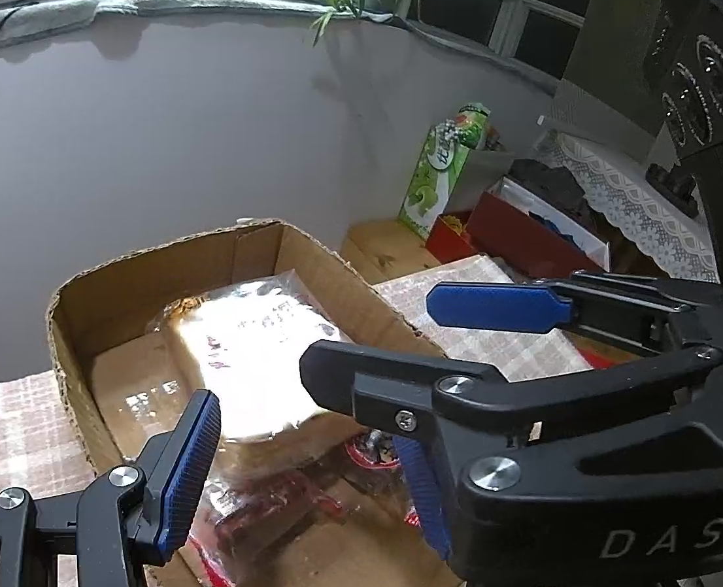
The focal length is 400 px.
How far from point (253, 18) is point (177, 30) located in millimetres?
107

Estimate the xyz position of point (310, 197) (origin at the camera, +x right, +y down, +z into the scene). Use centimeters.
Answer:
(-9.3, -18.1, 74.0)

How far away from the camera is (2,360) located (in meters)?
0.51

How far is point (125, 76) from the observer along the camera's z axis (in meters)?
0.40

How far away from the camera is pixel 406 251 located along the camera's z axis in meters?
0.85

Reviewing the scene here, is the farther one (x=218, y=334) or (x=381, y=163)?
(x=381, y=163)

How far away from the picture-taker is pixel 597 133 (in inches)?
44.93

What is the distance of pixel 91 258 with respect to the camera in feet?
1.74

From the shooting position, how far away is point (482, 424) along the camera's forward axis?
0.06m

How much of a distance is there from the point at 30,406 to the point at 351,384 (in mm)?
207

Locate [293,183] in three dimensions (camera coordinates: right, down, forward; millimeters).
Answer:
(-118, -196, 691)

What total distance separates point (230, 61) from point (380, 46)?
0.26m

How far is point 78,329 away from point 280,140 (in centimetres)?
50.9

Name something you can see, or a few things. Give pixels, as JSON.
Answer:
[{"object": "open cardboard box", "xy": [71, 382]}]

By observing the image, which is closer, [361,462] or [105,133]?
[361,462]

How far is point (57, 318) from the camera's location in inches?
6.31

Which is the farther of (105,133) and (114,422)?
(105,133)

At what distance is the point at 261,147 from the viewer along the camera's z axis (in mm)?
600
